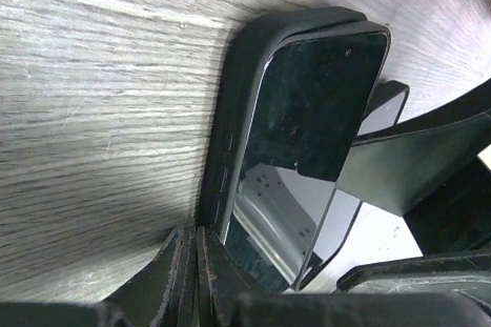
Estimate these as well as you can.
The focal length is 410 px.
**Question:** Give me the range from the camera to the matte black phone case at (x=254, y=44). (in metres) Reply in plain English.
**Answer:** The matte black phone case sits about 0.115 metres away.

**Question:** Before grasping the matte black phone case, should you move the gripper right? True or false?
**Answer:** True

